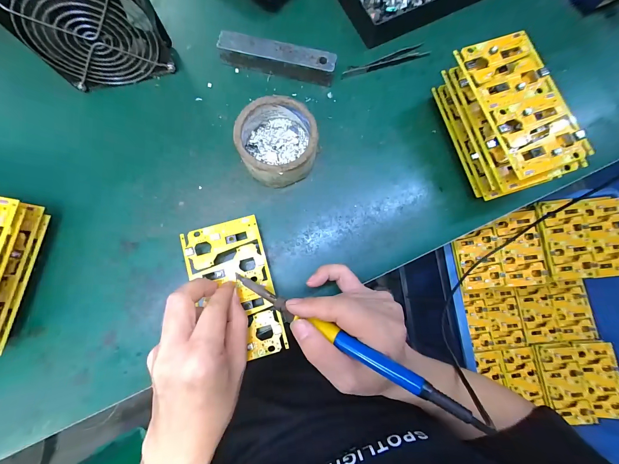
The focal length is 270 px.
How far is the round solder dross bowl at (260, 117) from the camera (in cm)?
29.8
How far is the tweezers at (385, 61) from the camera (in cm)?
34.3
